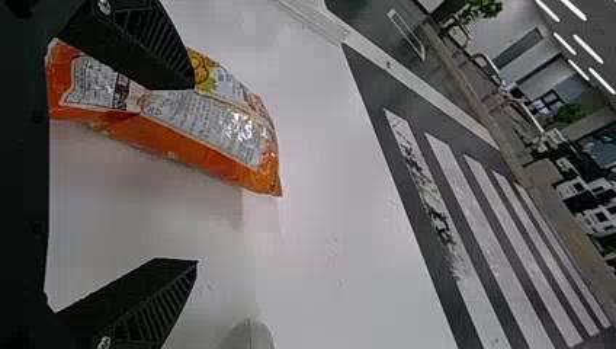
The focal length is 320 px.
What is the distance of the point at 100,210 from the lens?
0.252 metres

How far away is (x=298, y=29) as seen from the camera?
0.718 metres

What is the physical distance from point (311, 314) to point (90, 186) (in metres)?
0.238

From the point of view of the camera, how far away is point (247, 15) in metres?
0.598

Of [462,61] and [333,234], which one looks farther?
[462,61]

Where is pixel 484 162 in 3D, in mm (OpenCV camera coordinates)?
(2511, -161, 4598)

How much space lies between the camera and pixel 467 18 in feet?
25.287

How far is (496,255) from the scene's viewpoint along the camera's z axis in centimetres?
293.8

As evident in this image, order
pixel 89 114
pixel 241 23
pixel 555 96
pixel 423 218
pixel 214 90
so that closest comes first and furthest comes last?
pixel 89 114 → pixel 214 90 → pixel 241 23 → pixel 423 218 → pixel 555 96

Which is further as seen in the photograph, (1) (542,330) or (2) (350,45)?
(2) (350,45)

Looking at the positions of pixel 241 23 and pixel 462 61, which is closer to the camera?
pixel 241 23

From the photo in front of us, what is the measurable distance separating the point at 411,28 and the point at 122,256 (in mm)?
7653

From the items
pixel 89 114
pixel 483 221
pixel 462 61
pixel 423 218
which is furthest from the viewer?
pixel 462 61

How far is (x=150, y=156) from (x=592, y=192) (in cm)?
962.2

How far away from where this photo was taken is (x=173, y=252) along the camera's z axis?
0.894 ft

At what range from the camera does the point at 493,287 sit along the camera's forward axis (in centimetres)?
251.3

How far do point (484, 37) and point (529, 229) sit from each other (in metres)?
9.667

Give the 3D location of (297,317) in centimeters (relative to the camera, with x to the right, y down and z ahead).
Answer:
(-1.6, 14.5, 31.6)

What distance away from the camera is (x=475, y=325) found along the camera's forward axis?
6.699ft

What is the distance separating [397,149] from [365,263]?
2.427 meters

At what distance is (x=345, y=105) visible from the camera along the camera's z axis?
0.656m

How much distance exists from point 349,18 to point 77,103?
4.285m

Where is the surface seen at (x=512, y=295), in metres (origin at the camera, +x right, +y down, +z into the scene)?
(1.706, 1.053, 2.680)
